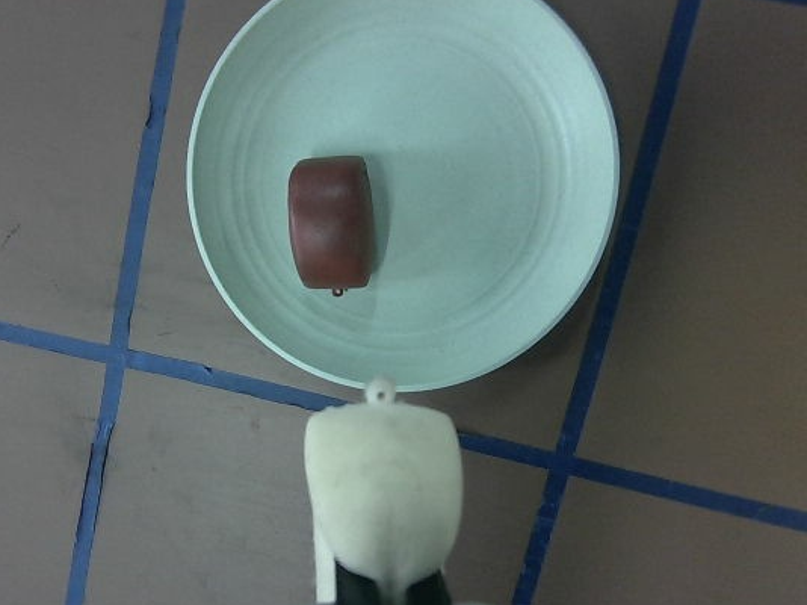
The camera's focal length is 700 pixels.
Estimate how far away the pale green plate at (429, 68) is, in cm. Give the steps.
Physical size ≈ 19.6 cm
Edges: (188, 174), (617, 174)
Size in pixels = 617 − 188 = 429 px
Depth = focal length × physical size ÷ size in pixels = 700 × 19.6 ÷ 429 = 32.0 cm
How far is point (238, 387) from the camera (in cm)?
37.2
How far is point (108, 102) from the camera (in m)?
0.360
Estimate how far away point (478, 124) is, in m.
0.335
